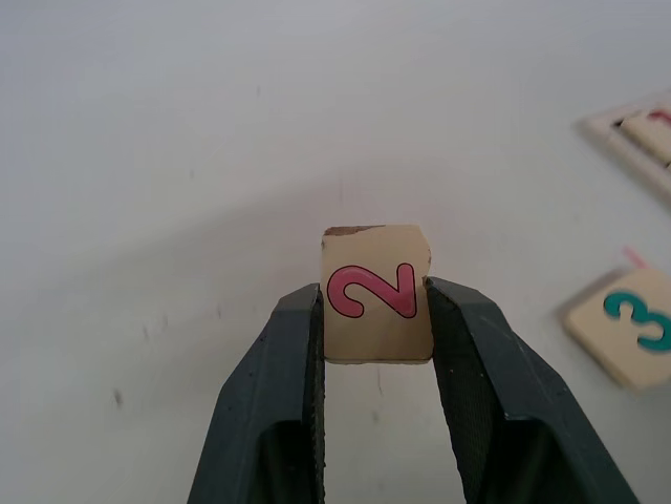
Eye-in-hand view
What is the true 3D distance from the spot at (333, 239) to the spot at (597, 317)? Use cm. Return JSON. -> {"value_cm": 8.3}
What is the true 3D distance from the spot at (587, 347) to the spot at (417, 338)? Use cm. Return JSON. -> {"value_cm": 6.2}
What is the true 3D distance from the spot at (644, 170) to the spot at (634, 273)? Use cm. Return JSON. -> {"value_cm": 5.1}
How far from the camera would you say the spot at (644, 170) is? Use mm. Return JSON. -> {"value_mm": 155}
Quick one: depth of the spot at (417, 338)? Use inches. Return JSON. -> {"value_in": 3.6}
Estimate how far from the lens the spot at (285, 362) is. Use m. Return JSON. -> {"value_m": 0.067}
